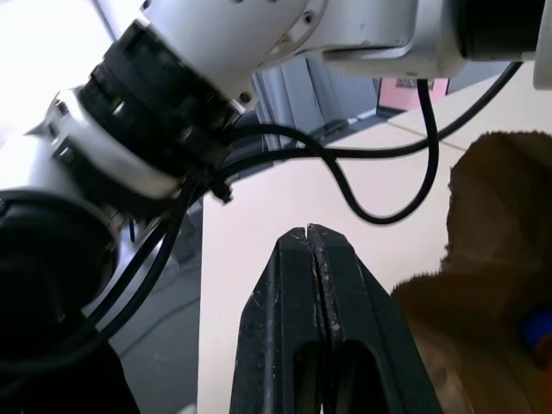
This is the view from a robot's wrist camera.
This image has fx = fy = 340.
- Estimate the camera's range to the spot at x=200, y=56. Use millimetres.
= 122
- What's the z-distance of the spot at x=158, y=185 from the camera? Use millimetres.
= 145
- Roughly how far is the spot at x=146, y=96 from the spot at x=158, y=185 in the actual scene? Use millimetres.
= 37
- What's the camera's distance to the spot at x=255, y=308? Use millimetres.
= 66
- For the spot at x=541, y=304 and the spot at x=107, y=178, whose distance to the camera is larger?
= spot at x=541, y=304
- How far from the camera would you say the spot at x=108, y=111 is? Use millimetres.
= 130
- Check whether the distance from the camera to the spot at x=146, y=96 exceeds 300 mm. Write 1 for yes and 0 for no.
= 0
